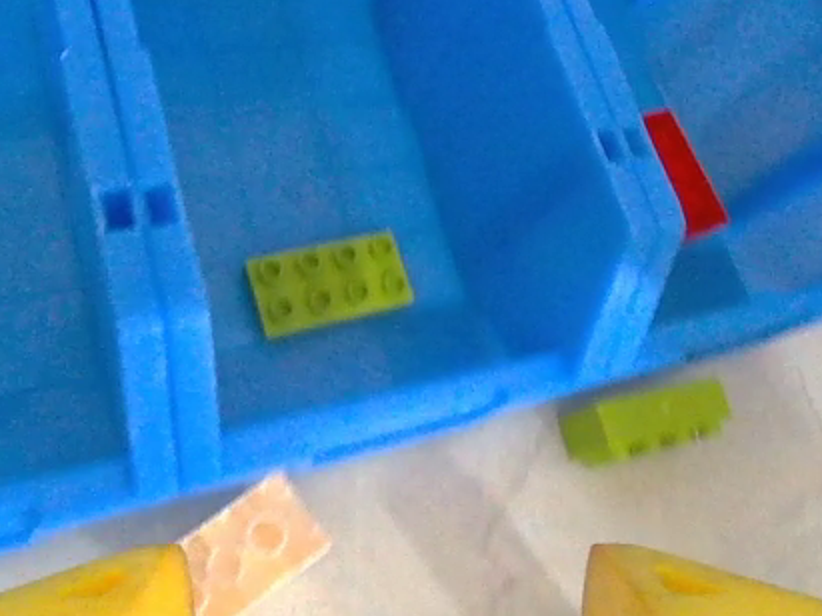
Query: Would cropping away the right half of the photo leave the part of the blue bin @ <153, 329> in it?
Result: yes
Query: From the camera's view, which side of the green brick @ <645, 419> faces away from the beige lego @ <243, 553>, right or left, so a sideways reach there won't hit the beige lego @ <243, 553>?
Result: right
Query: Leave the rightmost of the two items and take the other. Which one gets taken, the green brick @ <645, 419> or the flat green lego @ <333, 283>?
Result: the flat green lego
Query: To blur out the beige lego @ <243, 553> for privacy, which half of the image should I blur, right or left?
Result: left
